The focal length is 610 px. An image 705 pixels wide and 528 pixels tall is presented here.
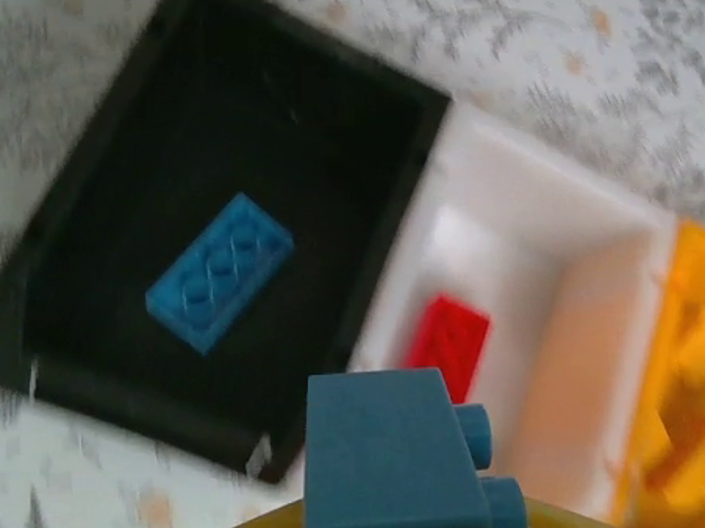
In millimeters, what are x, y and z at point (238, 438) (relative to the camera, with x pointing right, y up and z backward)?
(-45, -70, -244)

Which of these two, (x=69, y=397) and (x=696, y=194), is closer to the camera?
(x=69, y=397)

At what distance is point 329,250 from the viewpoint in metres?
0.313

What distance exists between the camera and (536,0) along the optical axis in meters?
0.386

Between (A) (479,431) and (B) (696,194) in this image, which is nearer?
(A) (479,431)

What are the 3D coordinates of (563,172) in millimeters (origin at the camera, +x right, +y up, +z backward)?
(95, 41, -269)

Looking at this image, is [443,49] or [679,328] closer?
[679,328]

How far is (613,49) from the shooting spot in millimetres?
392

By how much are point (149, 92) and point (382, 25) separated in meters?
0.161

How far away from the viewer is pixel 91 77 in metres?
0.311

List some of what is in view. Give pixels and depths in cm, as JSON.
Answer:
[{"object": "small blue plastic brick", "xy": [388, 460], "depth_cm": 7.1}, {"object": "black rectangular plastic bin", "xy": [130, 389], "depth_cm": 24.0}]

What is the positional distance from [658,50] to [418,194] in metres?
0.262

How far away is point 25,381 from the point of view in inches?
9.31

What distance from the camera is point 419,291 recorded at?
32.0 cm

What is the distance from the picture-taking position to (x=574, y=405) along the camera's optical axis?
0.272m

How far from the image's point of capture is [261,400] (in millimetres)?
288

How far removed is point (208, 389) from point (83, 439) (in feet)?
0.185

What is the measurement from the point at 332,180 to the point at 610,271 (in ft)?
0.487
